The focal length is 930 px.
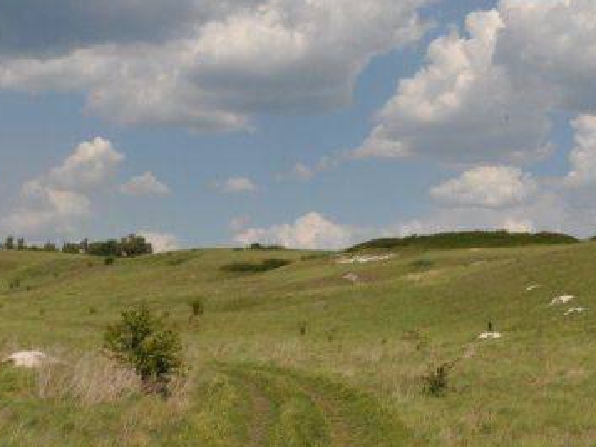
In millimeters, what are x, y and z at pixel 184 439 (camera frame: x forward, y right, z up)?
(20968, -2531, -4795)

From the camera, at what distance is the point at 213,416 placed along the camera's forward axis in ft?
81.8

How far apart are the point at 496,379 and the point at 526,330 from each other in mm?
19878

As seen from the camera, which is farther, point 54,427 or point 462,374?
point 462,374

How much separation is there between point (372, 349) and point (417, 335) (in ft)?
23.9

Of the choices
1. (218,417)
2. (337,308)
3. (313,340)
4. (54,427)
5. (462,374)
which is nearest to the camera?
(54,427)

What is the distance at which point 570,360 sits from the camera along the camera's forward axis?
4174cm

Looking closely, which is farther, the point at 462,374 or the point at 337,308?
the point at 337,308

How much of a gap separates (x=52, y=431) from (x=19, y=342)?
105 feet

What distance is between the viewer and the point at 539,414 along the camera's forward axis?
26.9m

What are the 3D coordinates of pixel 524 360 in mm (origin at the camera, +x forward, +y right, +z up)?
(42965, 10286, -6209)

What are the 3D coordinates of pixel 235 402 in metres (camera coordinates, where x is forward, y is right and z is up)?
(28.89, -1.95, -5.48)

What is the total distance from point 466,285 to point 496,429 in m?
50.9

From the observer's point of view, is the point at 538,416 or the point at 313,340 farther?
the point at 313,340

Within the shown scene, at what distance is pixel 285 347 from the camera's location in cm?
5302

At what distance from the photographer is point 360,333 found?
206 feet

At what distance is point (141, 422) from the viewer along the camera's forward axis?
22.3 meters

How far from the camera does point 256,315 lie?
77.1 meters

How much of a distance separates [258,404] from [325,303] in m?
49.2

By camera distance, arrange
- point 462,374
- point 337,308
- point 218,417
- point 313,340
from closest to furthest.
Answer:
1. point 218,417
2. point 462,374
3. point 313,340
4. point 337,308

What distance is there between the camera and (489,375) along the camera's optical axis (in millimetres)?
37786

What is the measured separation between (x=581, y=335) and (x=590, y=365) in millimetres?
12465

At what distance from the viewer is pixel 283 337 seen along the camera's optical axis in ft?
205
